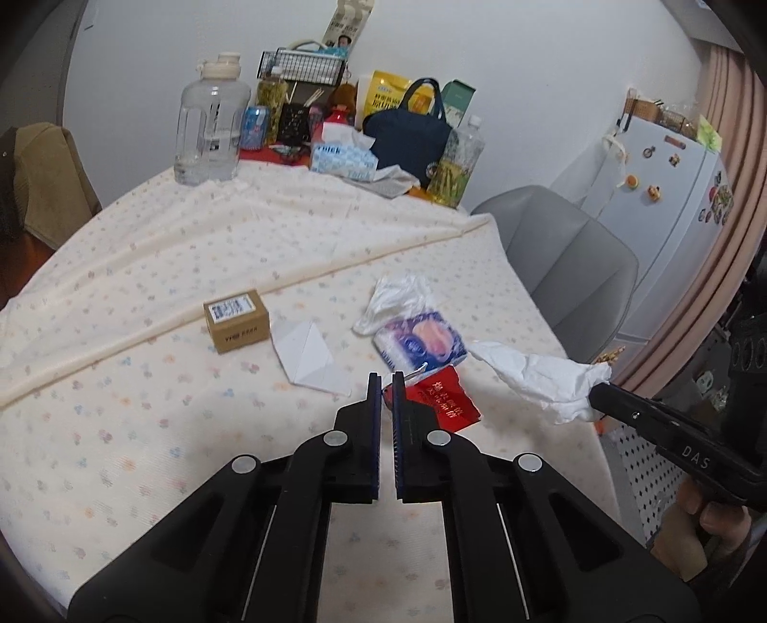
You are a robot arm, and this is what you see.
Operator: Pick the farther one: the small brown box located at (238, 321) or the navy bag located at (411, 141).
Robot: The navy bag.
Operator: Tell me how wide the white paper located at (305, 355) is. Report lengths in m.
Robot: 0.036 m.
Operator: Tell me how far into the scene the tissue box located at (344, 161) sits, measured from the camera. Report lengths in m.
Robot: 0.543 m.
